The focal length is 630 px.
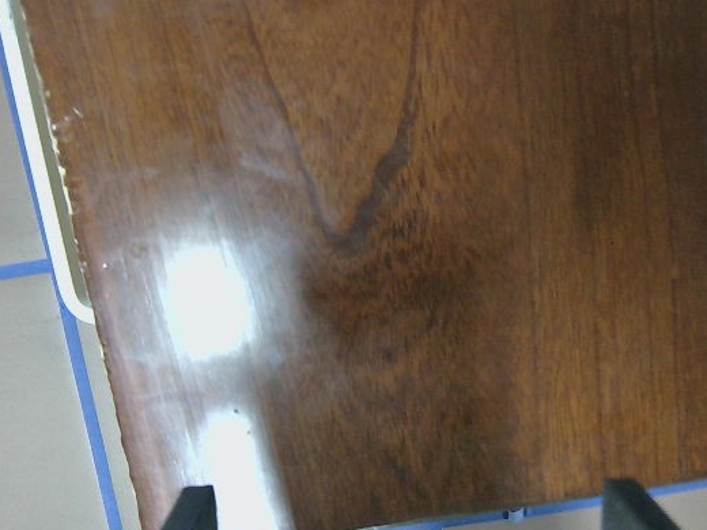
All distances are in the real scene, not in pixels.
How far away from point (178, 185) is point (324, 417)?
107 millimetres

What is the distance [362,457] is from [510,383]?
6.6 cm

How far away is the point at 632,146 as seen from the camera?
236 mm

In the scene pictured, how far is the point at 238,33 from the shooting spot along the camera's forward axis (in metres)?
0.231

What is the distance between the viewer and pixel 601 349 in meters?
0.247

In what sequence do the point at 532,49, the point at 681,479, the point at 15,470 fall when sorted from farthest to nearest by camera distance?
the point at 15,470 → the point at 681,479 → the point at 532,49

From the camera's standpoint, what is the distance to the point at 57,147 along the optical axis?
0.776 ft

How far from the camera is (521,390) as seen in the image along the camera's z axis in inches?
9.82

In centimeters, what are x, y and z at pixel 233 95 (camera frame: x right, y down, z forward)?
(-4.5, -6.3, 23.4)

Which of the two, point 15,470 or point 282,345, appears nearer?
point 282,345

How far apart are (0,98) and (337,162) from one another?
0.329 m

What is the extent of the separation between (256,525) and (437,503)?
0.074 metres

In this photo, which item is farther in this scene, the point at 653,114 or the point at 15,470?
the point at 15,470

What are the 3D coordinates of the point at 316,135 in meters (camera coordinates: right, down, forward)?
(-0.014, -0.049, 0.236)

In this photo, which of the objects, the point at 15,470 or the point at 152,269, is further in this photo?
the point at 15,470

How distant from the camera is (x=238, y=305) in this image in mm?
245

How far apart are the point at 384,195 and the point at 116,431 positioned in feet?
1.111

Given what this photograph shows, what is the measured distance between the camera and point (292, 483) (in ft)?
0.836

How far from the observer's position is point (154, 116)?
0.772ft

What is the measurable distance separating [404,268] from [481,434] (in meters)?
0.074

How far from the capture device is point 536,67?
0.233 meters

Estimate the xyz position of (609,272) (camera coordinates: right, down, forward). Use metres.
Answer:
(0.099, 0.003, 0.243)

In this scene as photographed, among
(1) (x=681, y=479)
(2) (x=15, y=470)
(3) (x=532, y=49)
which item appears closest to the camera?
(3) (x=532, y=49)
